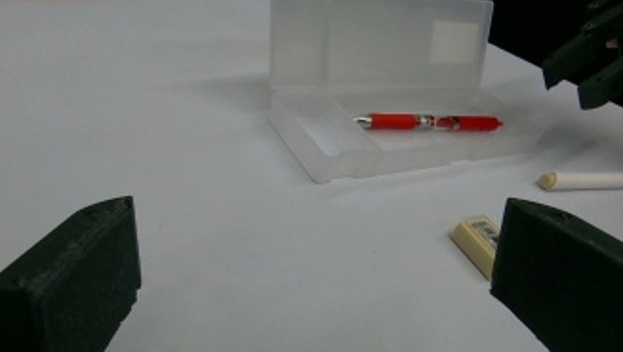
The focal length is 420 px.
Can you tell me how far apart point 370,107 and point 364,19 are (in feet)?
0.213

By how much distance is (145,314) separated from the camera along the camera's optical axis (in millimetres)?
152

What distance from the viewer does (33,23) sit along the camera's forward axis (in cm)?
31.1

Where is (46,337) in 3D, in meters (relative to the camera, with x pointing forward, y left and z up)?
(0.057, 0.039, -0.024)

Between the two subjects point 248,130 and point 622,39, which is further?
point 622,39

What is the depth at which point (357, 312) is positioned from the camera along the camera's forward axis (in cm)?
18.0

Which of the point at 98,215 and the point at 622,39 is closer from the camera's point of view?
the point at 98,215

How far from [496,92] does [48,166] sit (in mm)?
416

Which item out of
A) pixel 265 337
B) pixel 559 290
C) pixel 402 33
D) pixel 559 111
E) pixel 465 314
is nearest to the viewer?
pixel 559 290

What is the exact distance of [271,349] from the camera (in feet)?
0.511

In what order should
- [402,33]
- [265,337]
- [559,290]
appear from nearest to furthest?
[559,290], [265,337], [402,33]

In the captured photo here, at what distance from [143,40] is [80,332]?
1.038ft

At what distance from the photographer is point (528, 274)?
89mm

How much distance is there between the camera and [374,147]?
270 mm

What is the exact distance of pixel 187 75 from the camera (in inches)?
12.07

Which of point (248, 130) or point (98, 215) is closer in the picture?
point (98, 215)

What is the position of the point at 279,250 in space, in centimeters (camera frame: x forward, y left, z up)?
(19.6, 1.6, -3.5)

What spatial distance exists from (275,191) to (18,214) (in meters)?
0.123

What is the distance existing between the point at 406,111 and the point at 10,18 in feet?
1.069

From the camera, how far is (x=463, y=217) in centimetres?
25.7

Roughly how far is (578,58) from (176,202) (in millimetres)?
312

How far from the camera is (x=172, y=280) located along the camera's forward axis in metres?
0.167

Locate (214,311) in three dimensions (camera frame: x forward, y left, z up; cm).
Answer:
(16.2, 3.9, -5.4)
